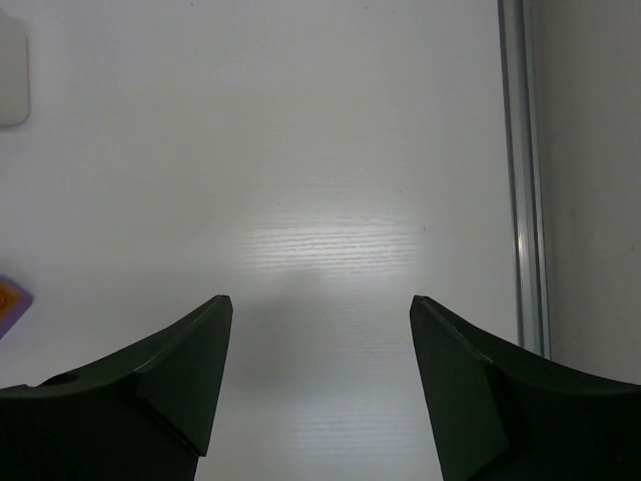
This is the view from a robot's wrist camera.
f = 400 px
### Need depth of the spot at pixel (x=81, y=29) from the camera.
The distance from the camera to the spot at pixel (x=81, y=29) comes out to 13.4 inches.

### Compute the depth of the spot at pixel (x=256, y=389) in camera coordinates.
The z-distance from the camera to the spot at pixel (x=256, y=389) is 13.1 inches.

### Camera-to-spot at pixel (x=391, y=149) range?
Measured from the camera, the spot at pixel (x=391, y=149) is 14.0 inches away.

### what depth is the spot at pixel (x=41, y=118) at
The distance between the lens and the spot at pixel (x=41, y=118) is 13.1 inches.

### Distance to the spot at pixel (x=174, y=251) exceeds distance to the spot at pixel (x=539, y=436) by how much?
The extra depth of the spot at pixel (x=174, y=251) over the spot at pixel (x=539, y=436) is 10.8 inches.

### What depth would a depth sensor at the camera report for the spot at pixel (x=230, y=379)?
In this image, the depth of the spot at pixel (x=230, y=379) is roughly 13.1 inches.

